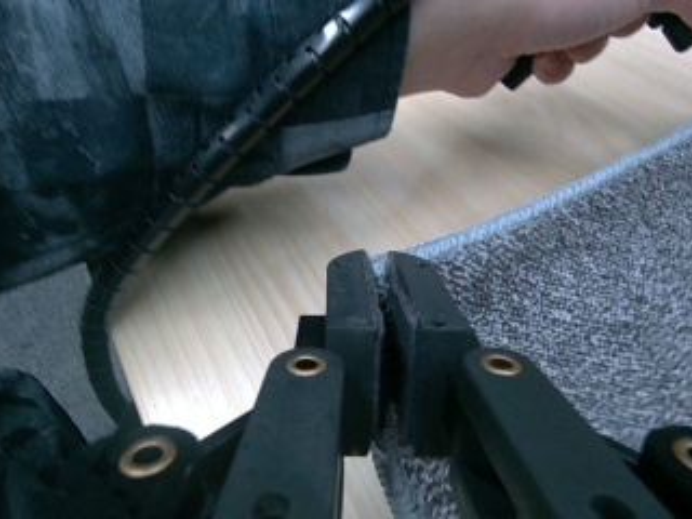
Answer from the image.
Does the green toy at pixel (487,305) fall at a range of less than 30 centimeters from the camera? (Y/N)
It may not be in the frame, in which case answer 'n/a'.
n/a
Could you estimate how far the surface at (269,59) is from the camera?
14.9 centimeters.
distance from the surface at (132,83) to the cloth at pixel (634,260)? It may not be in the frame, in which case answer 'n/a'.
17.9 centimeters.
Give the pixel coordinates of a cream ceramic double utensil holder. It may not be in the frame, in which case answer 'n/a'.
n/a
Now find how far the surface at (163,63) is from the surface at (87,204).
5.3 centimeters.
